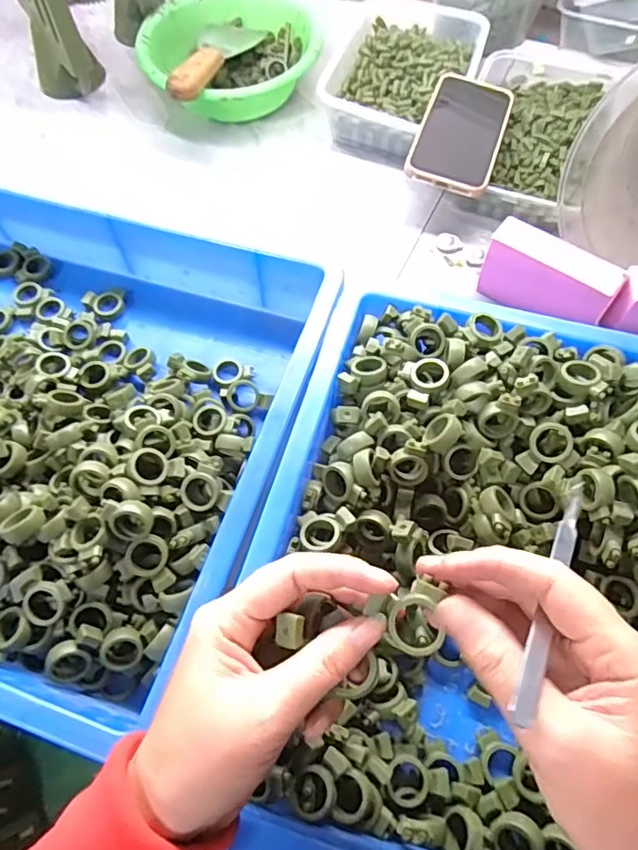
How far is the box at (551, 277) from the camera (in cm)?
48.2
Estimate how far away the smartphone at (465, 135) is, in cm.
54.8
